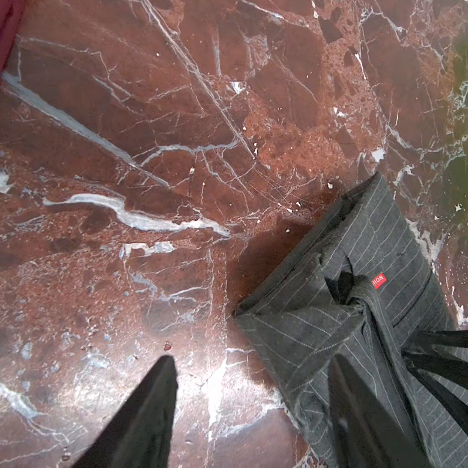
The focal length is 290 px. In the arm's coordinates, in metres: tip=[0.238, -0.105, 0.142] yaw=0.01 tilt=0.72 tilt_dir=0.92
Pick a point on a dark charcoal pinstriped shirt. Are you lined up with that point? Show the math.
Dark charcoal pinstriped shirt: pixel (325, 307)
Spot straight below the gripper: (162, 296)
Gap right in the image ≈ 0.101 m
Gap up in the image ≈ -0.007 m
Image right, in the arm's axes = (cos(yaw), sin(yaw)) = (cos(0.01), sin(0.01)) = (1.000, 0.010)
Image up, in the arm's axes = (-sin(yaw), cos(yaw)) = (-0.010, 1.000)
Move = gap right × image right + gap up × image up = 0.101 × (1.000, 0.010) + (-0.007) × (-0.010, 1.000) = (0.101, -0.006) m
New position = tip + move = (0.238, -0.105) + (0.101, -0.006) = (0.339, -0.111) m
Distance to move = √(0.101² + (-0.006)²) = 0.101 m
Lined up (within 0.02 m)? 0.101 ≥ 0.02, so no
